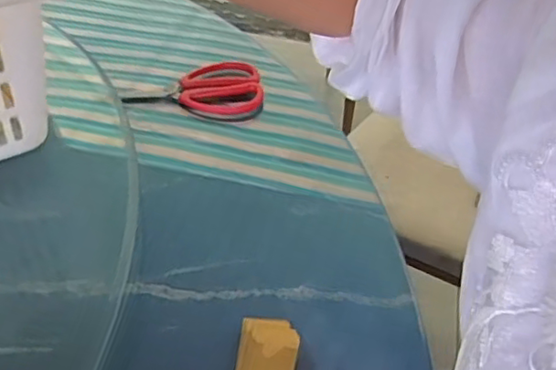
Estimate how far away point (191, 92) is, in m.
0.64
